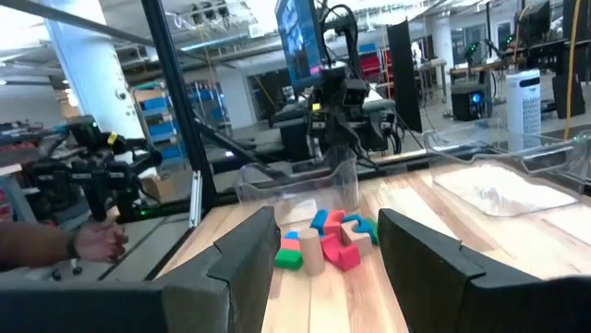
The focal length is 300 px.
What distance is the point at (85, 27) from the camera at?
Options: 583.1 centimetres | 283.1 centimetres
283.1 centimetres
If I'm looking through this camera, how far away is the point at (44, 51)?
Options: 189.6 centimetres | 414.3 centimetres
414.3 centimetres
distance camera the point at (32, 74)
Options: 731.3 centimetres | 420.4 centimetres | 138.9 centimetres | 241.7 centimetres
420.4 centimetres
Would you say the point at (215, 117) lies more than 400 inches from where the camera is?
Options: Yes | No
No
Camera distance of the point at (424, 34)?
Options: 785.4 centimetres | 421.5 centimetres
421.5 centimetres
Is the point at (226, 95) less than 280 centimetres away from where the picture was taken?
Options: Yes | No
No
